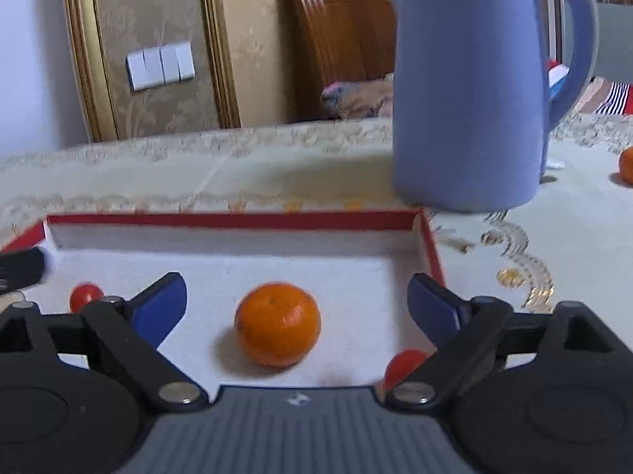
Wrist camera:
2.4cm wide hole, the small orange at 276,321 pass or not
True or false? Answer: false
which of the small orange at 276,321 and the red cherry tomato at 404,362 does the camera see from farther away Answer: the small orange
